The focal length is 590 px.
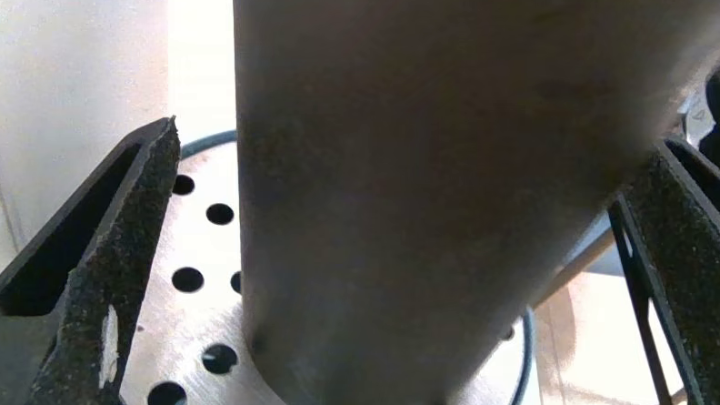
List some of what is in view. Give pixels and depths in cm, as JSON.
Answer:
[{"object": "cup", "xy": [434, 173], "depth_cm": 8.2}, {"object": "perforated drip tray", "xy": [197, 372], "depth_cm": 14.5}]

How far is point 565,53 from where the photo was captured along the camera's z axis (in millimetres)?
67

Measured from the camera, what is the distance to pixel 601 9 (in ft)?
0.205

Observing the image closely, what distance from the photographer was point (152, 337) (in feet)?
0.487

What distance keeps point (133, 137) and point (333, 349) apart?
60 mm

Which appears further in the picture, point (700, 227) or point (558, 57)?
point (700, 227)

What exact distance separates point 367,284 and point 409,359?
0.081 feet

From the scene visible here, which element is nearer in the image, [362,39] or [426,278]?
[362,39]

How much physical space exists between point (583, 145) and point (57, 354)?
0.074 m

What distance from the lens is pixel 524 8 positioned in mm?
63

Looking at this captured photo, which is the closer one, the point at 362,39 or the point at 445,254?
the point at 362,39

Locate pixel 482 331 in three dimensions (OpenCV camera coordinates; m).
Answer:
(0.023, 0.024, 0.116)

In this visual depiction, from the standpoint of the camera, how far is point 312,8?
73 millimetres

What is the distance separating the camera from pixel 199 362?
0.482 ft

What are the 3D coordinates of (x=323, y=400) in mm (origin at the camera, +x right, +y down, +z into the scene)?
(-8, 44, 135)

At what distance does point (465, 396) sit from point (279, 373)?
4.8 cm

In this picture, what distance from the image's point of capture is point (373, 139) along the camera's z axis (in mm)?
80

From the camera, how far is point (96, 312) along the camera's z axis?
0.292 feet
